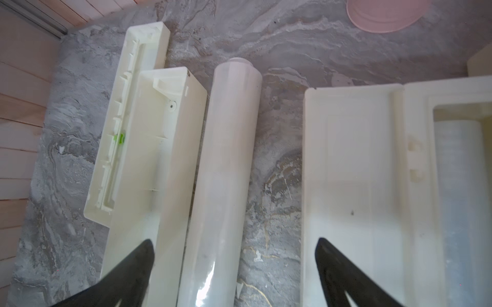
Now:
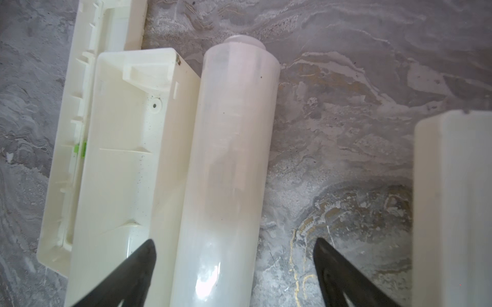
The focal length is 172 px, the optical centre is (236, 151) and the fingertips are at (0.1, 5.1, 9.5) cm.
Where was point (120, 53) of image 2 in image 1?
[152, 70]
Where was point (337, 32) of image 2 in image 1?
[289, 55]
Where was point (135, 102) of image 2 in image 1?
[159, 104]
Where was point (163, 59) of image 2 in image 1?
[179, 74]
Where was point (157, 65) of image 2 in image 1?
[175, 77]
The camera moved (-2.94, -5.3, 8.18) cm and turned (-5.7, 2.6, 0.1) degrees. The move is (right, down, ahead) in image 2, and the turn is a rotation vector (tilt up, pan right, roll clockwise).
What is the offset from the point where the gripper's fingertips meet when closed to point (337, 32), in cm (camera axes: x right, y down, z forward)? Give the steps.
Match in image 1: (289, 55)
Lens distortion: small
Without the rotation = (289, 55) rotated by (5.7, -2.6, -0.1) degrees = (283, 33)
Disparity in x = 283 − 337 = -54 px
Pixels from centre = 283 − 236 = 47 px
Depth = (focal length × move right − pixels from centre × move ahead) / disparity = (172 × (-2.94) − 47 × 8.18) / (-54) = (-505.68 − 384.46) / (-54) = -890.14 / (-54) = 16.5 cm
Right of the camera ≈ 9.7 cm
Down from the camera ≈ -10.7 cm
Offset = (right, down, depth) − fingertips = (9.7, -10.7, 16.5) − (0.1, 5.1, 9.5) = (9.6, -15.8, 7.0) cm
Is that point where the fingertips would close? no
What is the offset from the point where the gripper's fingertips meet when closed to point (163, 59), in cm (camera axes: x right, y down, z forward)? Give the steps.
Match in image 1: (179, 74)
Lens distortion: small
Without the rotation = (179, 74) rotated by (5.7, -2.6, -0.1) degrees = (167, 51)
Disparity in y = 51 − 59 = -8 px, too small to triangulate
Depth ≈ 14.3 cm
Right of the camera ≈ -6.1 cm
Down from the camera ≈ -7.1 cm
Offset = (right, down, depth) − fingertips = (-6.1, -7.1, 14.3) − (0.1, 5.1, 9.5) = (-6.2, -12.2, 4.8) cm
Is that point where the fingertips would close? no
